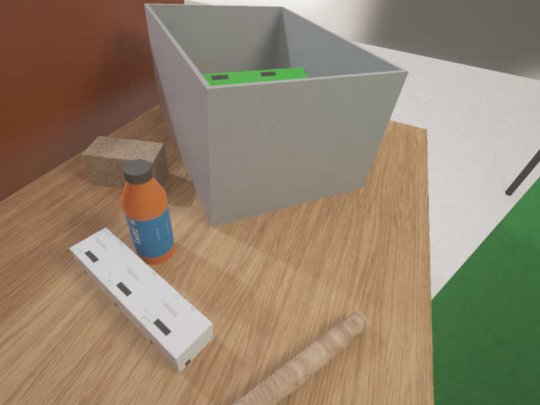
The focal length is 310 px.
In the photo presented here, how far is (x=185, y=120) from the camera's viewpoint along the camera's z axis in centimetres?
47.4

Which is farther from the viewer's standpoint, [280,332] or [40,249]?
[40,249]

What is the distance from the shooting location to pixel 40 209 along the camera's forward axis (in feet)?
1.542

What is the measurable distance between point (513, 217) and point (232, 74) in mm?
840

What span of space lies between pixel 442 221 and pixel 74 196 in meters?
1.795

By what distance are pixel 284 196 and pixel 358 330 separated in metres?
0.233

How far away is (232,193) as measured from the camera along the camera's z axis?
0.450 m

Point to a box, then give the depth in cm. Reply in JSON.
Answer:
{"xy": [144, 298], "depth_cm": 34.2}

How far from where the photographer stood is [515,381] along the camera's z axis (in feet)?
2.111

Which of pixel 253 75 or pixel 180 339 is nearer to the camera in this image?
pixel 180 339

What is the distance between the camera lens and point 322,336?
34.8cm

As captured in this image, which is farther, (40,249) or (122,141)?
(122,141)

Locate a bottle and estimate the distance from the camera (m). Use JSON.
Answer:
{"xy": [147, 213], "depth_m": 0.355}

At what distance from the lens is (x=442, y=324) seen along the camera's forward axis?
3.414 feet

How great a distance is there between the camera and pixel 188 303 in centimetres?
34.3

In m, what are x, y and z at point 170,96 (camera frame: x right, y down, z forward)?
(-0.180, -0.192, 0.554)

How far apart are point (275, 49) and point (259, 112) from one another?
455mm

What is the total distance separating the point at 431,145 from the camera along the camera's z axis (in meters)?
2.366

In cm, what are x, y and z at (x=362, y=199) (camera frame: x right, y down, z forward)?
(17.1, -0.6, 56.6)
